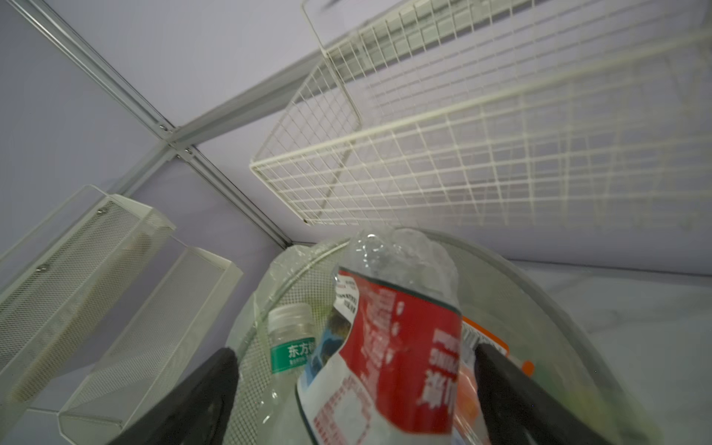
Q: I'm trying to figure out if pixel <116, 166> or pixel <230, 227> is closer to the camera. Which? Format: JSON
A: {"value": "pixel <116, 166>"}
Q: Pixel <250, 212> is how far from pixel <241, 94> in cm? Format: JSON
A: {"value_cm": 38.1}
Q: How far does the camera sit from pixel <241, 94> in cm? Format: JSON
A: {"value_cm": 39.2}
